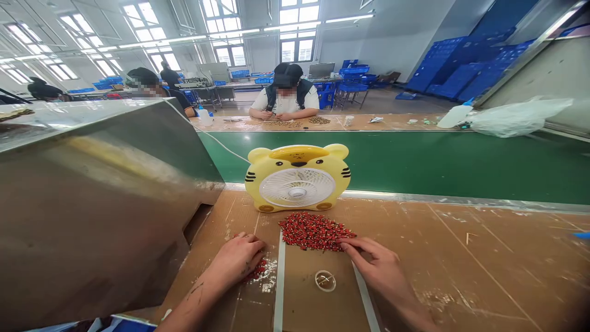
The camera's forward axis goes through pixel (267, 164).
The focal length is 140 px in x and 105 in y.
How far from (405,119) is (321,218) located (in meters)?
1.21

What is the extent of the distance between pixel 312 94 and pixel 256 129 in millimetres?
617

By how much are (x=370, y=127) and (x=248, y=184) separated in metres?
1.04

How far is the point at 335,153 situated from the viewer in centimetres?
28.8

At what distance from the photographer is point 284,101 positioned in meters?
1.29

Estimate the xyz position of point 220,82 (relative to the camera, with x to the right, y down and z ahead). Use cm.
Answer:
(-120.9, -281.7, 372.1)

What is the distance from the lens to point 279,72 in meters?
0.97

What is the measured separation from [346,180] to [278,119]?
95.4 cm

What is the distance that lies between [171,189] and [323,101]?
4.29m

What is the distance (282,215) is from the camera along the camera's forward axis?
44.6 cm

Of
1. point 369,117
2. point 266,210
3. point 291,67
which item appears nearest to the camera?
point 266,210

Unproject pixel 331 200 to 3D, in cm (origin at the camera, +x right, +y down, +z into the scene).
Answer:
(17.7, 12.8, 39.8)

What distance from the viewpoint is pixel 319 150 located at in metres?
0.28

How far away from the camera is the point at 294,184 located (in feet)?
1.11

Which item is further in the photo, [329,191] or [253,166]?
[329,191]

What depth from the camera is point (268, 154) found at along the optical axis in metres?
0.29

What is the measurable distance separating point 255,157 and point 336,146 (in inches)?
6.50

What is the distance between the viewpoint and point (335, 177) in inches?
12.82

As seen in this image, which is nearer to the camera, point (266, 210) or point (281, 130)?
point (266, 210)

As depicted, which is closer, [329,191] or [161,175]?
[161,175]

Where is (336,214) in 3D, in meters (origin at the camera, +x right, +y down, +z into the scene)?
(0.208, 0.196, 0.433)

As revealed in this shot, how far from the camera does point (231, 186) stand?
0.57 m

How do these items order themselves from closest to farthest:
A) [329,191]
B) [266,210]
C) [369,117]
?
1. [329,191]
2. [266,210]
3. [369,117]
